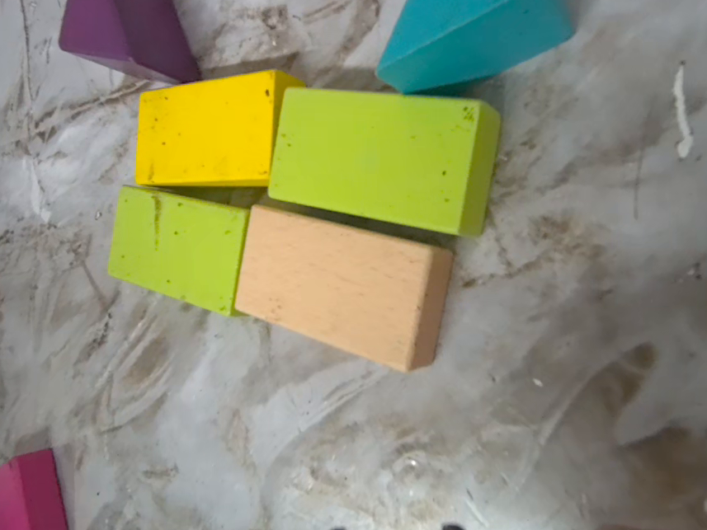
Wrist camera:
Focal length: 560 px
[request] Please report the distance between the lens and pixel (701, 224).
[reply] About 11.1 centimeters.
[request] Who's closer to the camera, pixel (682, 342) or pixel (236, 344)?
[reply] Pixel (682, 342).
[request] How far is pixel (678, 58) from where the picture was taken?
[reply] About 11.4 centimeters.
